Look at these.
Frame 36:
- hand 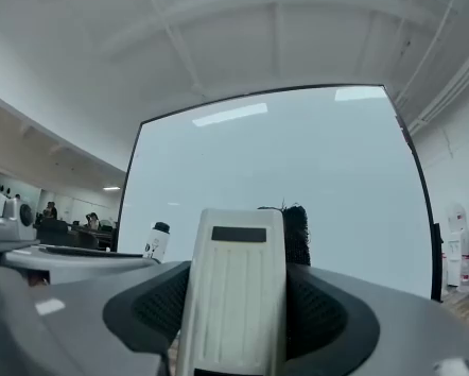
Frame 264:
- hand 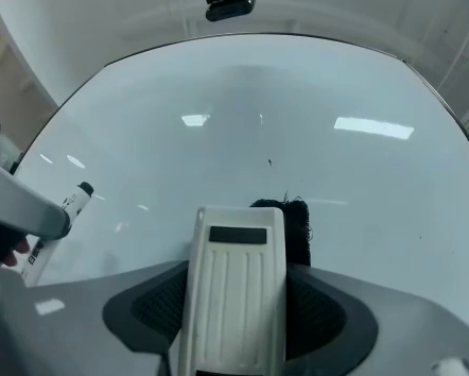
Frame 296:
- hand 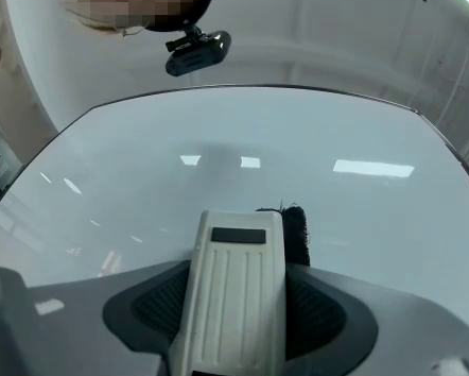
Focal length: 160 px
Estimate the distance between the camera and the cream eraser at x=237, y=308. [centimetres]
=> around 7 cm
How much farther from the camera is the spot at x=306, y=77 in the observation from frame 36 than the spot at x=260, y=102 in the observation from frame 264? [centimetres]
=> 192 cm
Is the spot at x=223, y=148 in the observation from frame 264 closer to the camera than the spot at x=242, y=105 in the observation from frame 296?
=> yep
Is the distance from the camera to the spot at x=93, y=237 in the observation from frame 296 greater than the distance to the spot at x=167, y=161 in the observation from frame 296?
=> nope
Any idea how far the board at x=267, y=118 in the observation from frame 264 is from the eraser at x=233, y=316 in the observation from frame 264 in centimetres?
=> around 19 cm
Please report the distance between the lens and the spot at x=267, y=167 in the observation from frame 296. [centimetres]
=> around 18 cm
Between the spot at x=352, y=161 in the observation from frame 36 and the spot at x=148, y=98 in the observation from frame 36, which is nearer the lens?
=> the spot at x=352, y=161 in the observation from frame 36
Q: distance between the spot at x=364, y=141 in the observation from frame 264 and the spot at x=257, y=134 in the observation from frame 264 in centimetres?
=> around 12 cm
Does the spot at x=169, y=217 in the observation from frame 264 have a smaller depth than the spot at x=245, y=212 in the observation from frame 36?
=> nope
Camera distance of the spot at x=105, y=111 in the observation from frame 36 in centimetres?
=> around 217 cm
